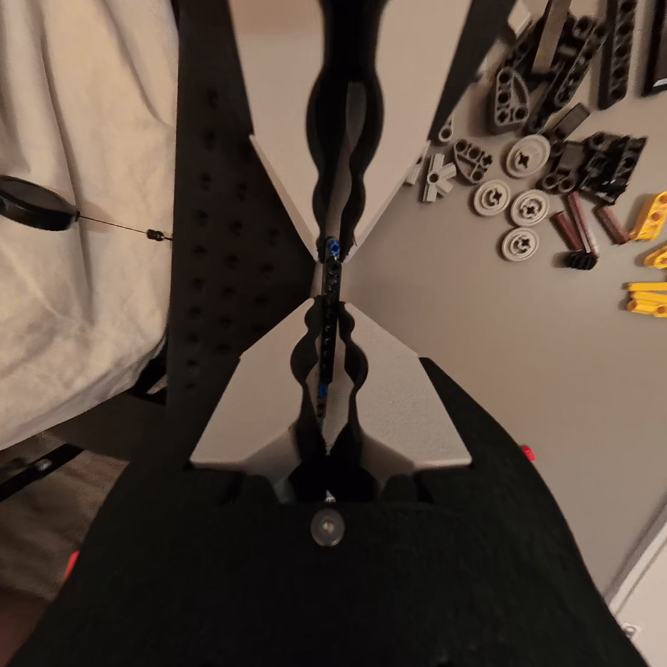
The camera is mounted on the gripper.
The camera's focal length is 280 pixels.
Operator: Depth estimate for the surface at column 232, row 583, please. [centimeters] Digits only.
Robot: 4.3
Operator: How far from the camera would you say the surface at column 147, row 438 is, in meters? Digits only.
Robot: 0.309
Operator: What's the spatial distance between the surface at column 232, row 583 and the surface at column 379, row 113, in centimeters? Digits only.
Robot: 12.6
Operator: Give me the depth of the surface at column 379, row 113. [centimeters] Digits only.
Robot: 9.3
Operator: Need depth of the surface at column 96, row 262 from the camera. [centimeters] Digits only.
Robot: 20.0
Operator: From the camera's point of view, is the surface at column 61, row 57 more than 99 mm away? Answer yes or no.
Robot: Yes.
